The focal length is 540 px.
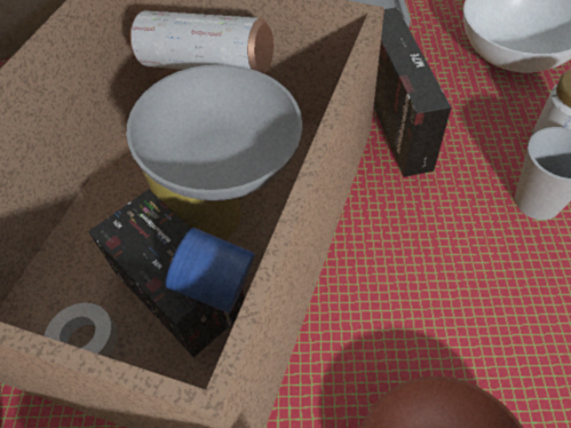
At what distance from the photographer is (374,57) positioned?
1.758 ft

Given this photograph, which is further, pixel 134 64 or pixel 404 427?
pixel 134 64

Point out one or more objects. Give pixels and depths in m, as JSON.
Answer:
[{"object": "cylinder", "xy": [209, 269], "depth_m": 0.408}, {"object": "cup", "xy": [558, 159], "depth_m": 0.558}, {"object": "bowl", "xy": [214, 132], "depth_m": 0.510}]

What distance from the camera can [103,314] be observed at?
50.8 cm

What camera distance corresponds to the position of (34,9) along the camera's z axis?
0.669m

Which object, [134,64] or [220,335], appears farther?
[134,64]

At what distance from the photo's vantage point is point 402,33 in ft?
1.959

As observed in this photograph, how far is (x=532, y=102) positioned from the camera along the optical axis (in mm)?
667

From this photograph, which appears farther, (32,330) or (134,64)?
(134,64)

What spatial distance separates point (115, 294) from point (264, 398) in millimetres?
202

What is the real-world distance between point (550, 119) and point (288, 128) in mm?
299

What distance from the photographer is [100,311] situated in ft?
1.673

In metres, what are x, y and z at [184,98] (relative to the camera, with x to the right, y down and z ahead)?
(-0.094, -0.108, 0.511)

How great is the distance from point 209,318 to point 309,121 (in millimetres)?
292

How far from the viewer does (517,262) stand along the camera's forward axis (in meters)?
0.539

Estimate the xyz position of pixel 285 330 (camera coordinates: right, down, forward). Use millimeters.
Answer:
(0, 95, 438)

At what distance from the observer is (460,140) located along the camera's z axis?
0.637 meters

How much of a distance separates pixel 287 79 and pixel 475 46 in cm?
25.6
